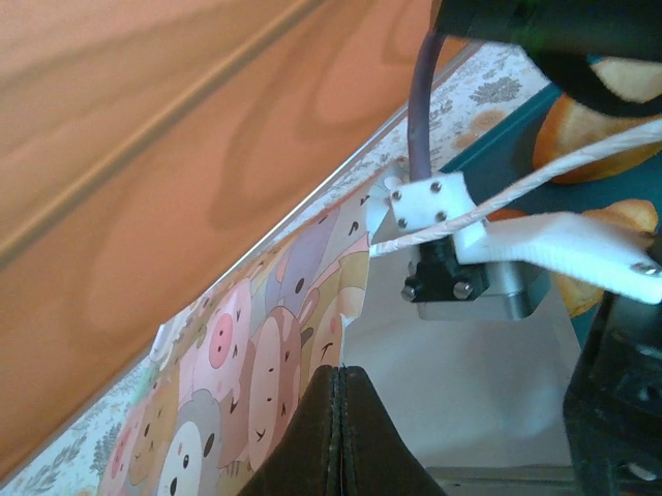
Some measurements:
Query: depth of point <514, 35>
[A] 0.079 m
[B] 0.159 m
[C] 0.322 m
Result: A
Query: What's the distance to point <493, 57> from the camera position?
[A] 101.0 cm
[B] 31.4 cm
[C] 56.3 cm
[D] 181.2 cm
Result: C
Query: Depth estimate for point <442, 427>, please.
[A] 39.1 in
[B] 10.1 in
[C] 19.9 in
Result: B
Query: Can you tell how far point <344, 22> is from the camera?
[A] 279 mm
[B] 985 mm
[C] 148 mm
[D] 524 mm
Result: D
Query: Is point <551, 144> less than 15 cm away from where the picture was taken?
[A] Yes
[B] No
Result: B
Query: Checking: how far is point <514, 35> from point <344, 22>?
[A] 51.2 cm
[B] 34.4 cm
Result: A
